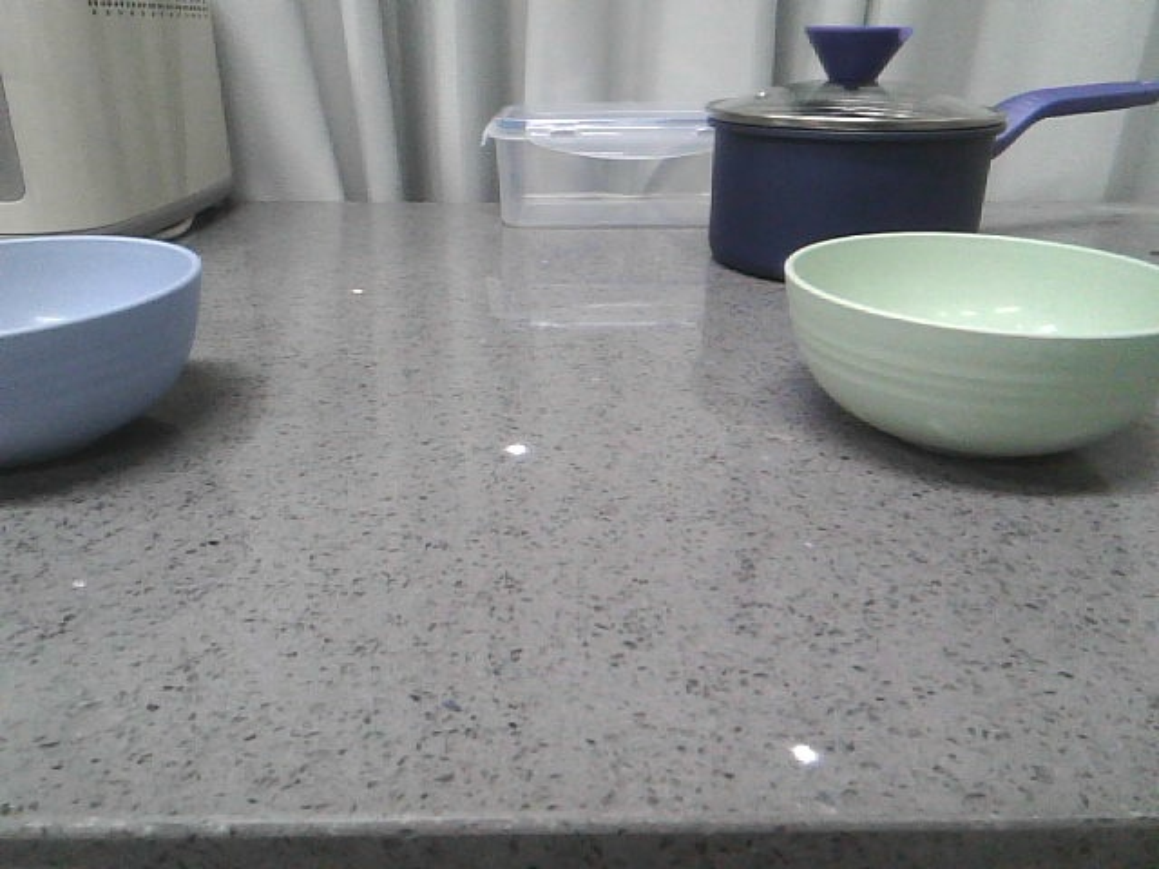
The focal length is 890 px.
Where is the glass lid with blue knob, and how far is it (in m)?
(857, 57), 0.503 m
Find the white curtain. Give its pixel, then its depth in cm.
(334, 100), 78.9 cm
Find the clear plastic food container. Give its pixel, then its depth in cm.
(618, 165), 81.5 cm
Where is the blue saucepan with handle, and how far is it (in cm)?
(828, 156), 47.3 cm
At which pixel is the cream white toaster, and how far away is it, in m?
(118, 109), 0.522 m
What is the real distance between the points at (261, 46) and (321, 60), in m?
0.088
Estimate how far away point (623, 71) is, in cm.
79.4
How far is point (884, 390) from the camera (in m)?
0.281
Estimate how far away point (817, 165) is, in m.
0.477
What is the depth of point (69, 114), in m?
0.493
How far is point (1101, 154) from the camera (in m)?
0.747
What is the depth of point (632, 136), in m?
0.616
